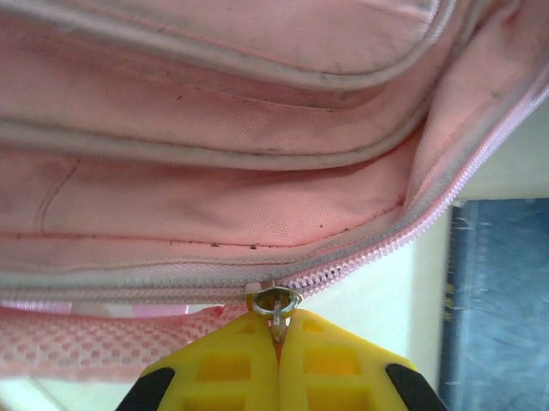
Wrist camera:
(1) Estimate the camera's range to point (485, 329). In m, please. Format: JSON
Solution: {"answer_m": 0.208}
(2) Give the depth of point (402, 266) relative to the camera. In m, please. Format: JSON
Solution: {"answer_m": 0.199}
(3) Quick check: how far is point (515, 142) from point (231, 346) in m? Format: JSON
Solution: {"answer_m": 0.213}
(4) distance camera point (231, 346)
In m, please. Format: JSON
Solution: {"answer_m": 0.073}
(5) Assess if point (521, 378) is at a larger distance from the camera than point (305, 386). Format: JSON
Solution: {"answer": true}
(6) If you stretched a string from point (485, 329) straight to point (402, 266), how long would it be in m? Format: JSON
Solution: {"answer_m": 0.069}
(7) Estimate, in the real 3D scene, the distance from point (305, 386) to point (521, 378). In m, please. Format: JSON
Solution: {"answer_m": 0.236}
